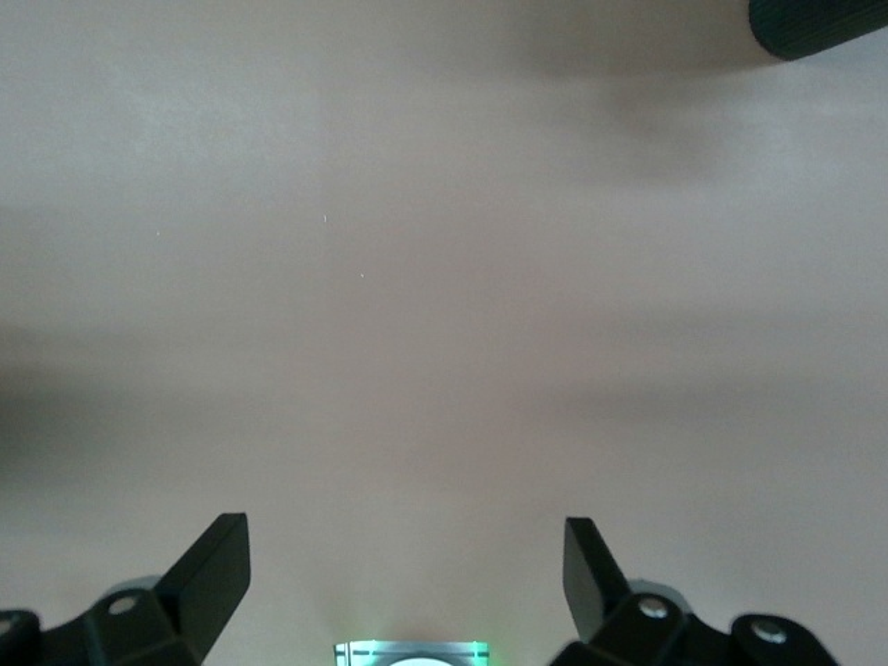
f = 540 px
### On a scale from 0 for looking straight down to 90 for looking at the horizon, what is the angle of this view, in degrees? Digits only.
15

